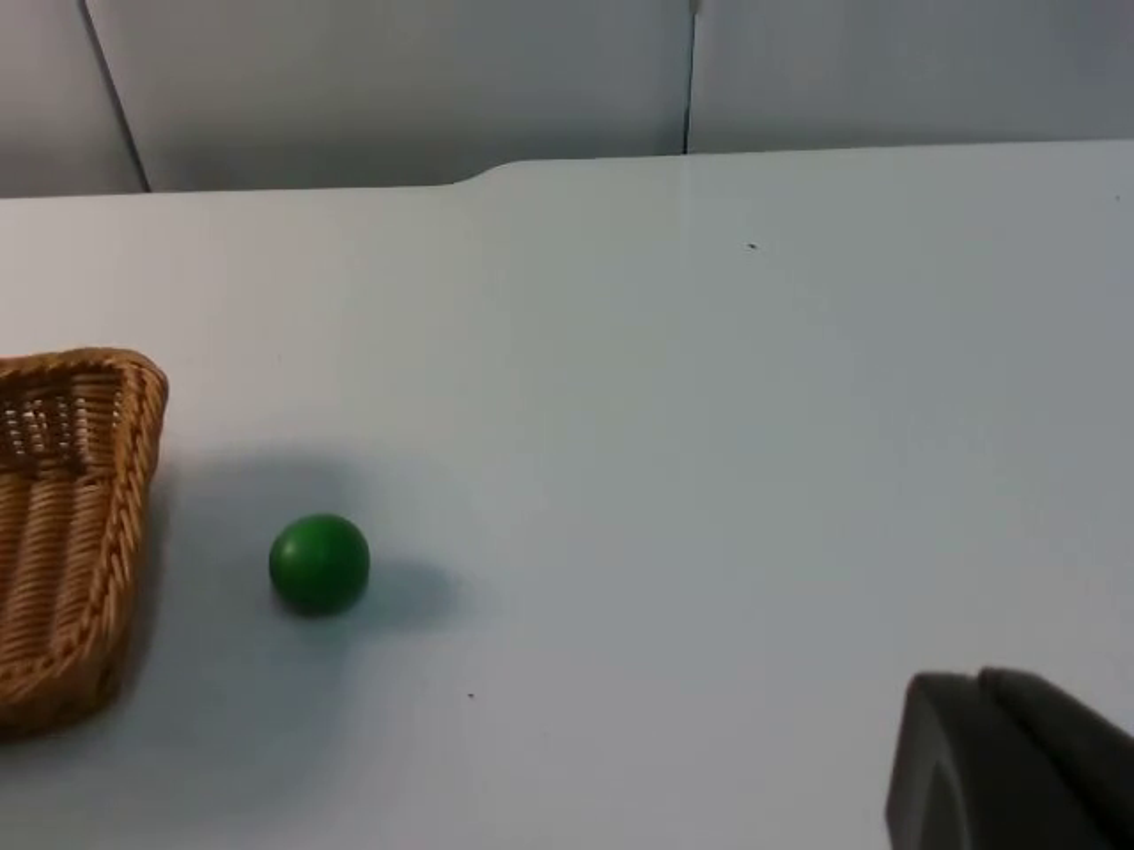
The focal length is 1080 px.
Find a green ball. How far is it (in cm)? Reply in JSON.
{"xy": [321, 556], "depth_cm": 46.6}
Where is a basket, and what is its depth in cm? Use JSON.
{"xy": [80, 411], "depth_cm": 52.0}
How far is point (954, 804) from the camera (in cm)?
10.0
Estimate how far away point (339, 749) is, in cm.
43.4
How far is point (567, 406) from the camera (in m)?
0.580
